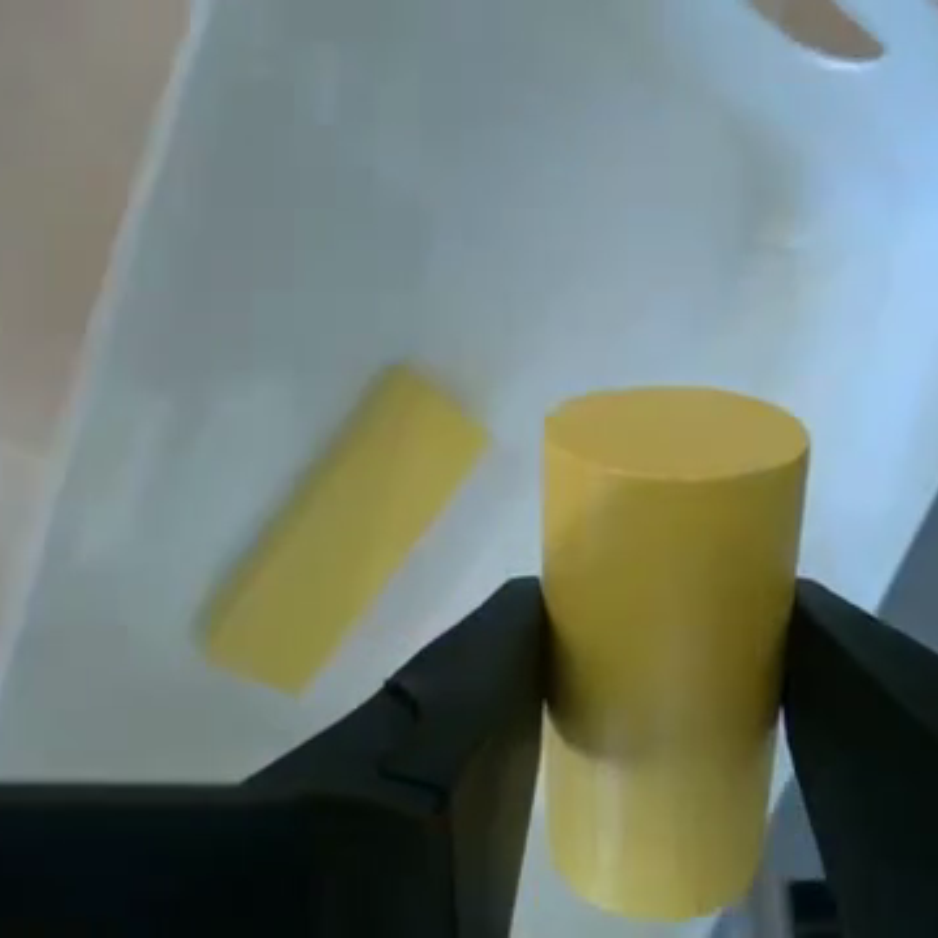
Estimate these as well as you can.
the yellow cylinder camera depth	9 centimeters
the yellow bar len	8 centimeters
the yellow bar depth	20 centimeters
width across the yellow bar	3 centimeters
